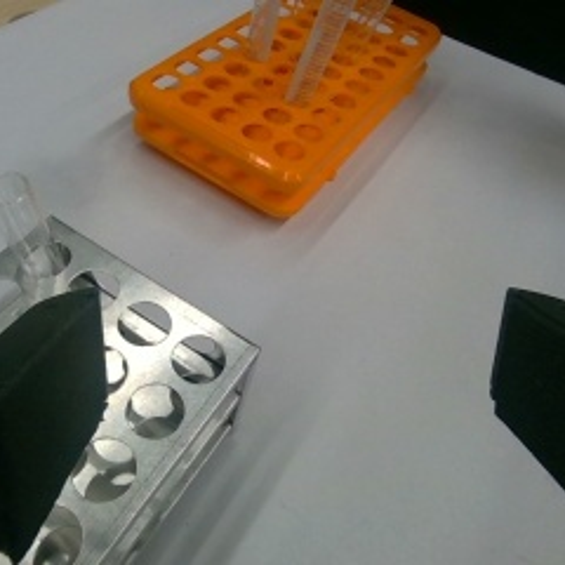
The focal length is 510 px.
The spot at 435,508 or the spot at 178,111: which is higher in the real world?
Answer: spot at 178,111
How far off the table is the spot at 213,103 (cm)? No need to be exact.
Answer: 5
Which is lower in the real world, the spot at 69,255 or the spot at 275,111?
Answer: spot at 275,111
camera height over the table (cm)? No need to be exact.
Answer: 23
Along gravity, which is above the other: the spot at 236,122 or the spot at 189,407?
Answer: spot at 189,407
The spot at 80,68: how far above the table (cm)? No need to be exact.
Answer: 0
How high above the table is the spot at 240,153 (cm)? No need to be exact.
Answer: 5
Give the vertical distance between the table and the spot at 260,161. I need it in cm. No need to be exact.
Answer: 5
